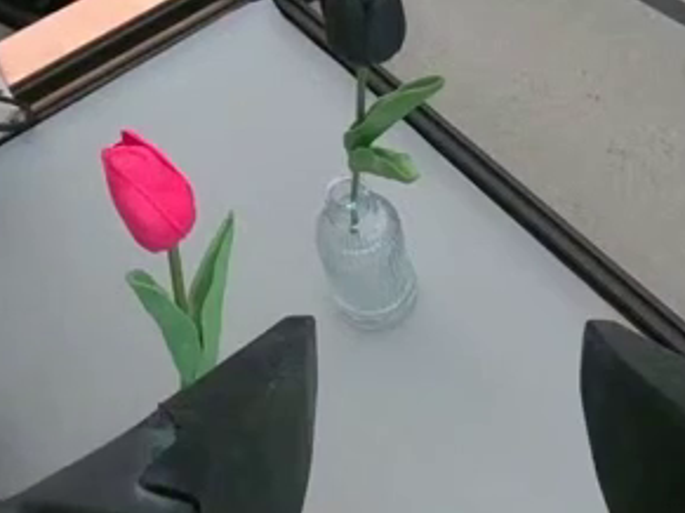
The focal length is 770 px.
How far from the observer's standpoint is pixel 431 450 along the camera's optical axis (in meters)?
0.51

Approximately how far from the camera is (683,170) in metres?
1.63

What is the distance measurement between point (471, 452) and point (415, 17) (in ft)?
5.77

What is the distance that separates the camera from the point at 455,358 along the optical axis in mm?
546

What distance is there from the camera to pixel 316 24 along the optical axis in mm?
763

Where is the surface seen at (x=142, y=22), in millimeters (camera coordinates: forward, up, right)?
(822, 254, -215)

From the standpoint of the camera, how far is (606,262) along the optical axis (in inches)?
21.55

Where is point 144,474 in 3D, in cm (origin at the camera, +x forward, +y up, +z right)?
(6.4, -1.8, -1.6)

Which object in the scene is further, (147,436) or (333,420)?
(333,420)

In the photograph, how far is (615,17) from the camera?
193.3 centimetres

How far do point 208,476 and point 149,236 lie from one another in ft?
0.75

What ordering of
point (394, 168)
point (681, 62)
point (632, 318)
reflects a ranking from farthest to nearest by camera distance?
point (681, 62)
point (632, 318)
point (394, 168)

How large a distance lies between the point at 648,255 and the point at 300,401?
1.58 meters

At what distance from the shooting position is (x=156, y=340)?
601mm

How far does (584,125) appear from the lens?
1748 millimetres

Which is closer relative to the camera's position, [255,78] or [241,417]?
[241,417]

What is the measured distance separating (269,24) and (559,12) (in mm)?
1419
